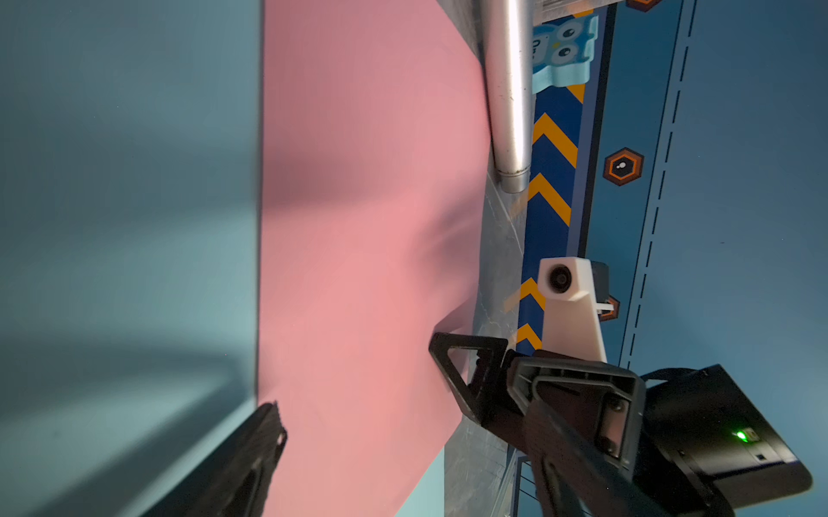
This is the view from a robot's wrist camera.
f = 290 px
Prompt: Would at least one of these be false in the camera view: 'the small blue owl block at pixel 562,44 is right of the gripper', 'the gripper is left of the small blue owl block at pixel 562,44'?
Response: no

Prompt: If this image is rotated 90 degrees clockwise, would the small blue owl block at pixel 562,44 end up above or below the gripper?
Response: below

